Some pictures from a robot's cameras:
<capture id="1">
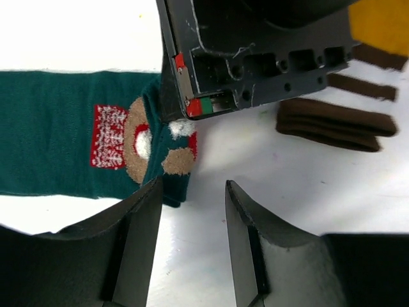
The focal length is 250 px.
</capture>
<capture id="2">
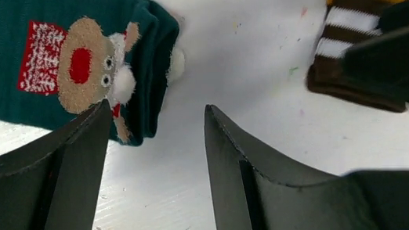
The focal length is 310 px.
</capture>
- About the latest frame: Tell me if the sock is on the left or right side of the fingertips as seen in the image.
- Left
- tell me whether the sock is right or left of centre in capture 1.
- Left
